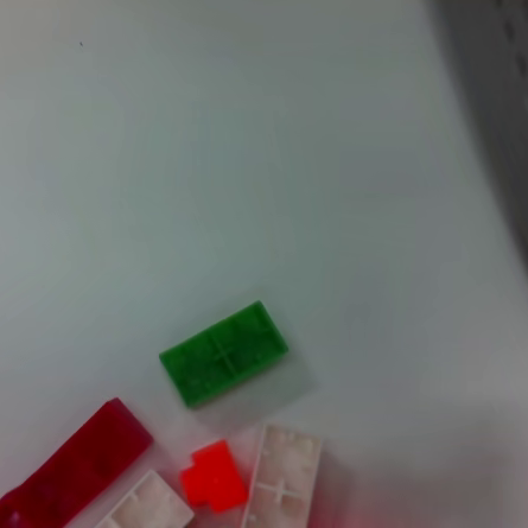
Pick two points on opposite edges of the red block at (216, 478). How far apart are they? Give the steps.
True size: about 1.4 cm
Edge pixels: (185, 492), (236, 470)
Size in the image = sqrt((236 - 185)^2 + (492 - 470)^2) = 56 px
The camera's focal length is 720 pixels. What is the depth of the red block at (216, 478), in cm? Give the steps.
Distance = focal length * true size / size in the image = 720 * 1.4 / 56 = 18.0 cm
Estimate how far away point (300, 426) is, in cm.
19.7
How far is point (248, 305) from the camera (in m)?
0.20
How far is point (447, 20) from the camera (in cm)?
22.6
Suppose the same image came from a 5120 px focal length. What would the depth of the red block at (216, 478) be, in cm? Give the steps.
Distance = focal length * true size / size in the image = 5120 * 1.4 / 56 = 128.0 cm
